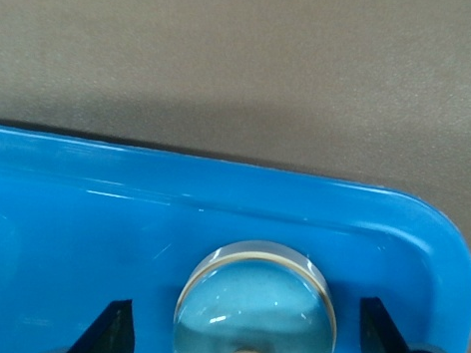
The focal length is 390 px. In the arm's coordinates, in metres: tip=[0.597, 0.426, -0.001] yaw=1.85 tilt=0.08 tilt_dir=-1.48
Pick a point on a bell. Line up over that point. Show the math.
Bell: pixel (248, 349)
Spot straight below the gripper: (246, 305)
Error right in the picture ≈ 0.006 m
Error up in the picture ≈ 0.004 m
Picture right, in the arm's axes = (cos(yaw), sin(yaw)) = (cos(1.85), sin(1.85)) = (-0.276, 0.961)
Picture up, in the arm's axes = (-sin(yaw), cos(yaw)) = (-0.961, -0.276)
Move = error right × picture right + error up × picture up = 0.006 × (-0.276, 0.961) + 0.004 × (-0.961, -0.276) = (-0.005, 0.005) m
New position = tip + move = (0.597, 0.426) + (-0.005, 0.005) = (0.592, 0.431) m
Length of the move = √((-0.005)² + 0.005²) = 0.007 m
Already lined up (within 0.02 m)? 0.007 < 0.02, so yes
